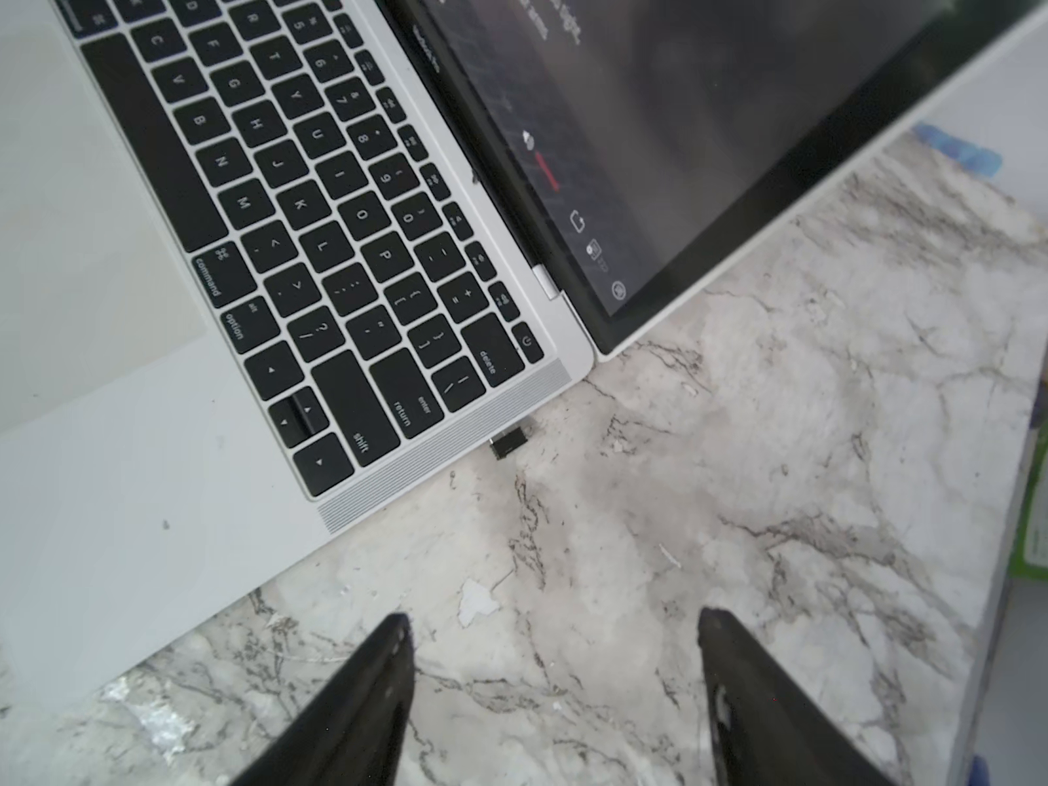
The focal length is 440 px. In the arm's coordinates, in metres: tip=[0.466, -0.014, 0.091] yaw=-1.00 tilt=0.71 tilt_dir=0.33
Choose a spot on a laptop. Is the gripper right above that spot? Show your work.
Laptop: pixel (293, 233)
Spot straight below the gripper: (508, 575)
Error right in the picture ≈ -0.091 m
Error up in the picture ≈ 0.124 m
Picture right, in the arm's axes = (cos(yaw), sin(yaw)) = (cos(-1.00), sin(-1.00)) = (0.540, -0.841)
Picture up, in the arm's axes = (-sin(yaw), cos(yaw)) = (0.841, 0.540)
Move = error right × picture right + error up × picture up = -0.091 × (0.540, -0.841) + 0.124 × (0.841, 0.540) = (0.055, 0.143) m
New position = tip + move = (0.466, -0.014) + (0.055, 0.143) = (0.521, 0.129) m
Length of the move = √(0.055² + 0.143²) = 0.153 m
Lined up (within 0.02 m)? 0.153 ≥ 0.02, so no
